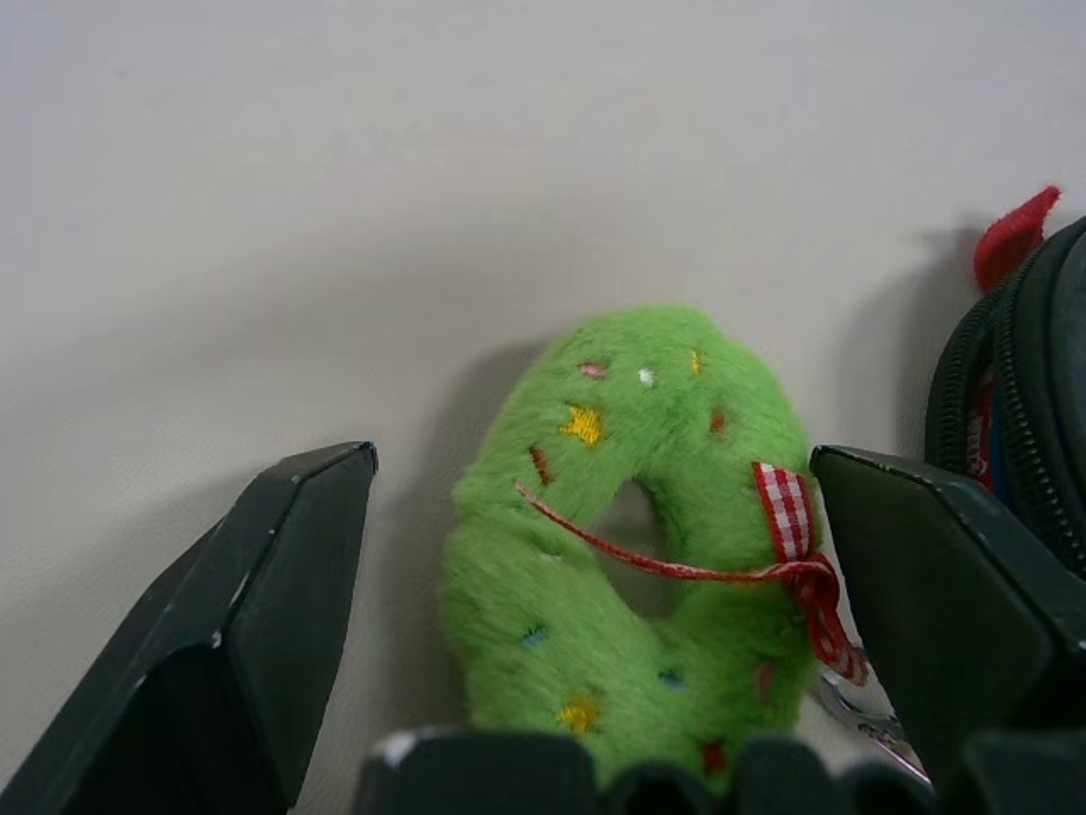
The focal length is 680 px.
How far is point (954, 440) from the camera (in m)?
0.120
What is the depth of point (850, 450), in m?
0.096
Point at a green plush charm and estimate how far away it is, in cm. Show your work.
Location: (647, 398)
Edge pixels: (443, 608), (811, 513)
Span in the image = √((811 - 443)² + (608 - 513)²) = 380 px
Physical span ≈ 5.4 cm
Distance = focal length · physical span / span in the image = 680 · 5.4 / 380 = 9.7 cm
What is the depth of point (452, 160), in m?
0.139
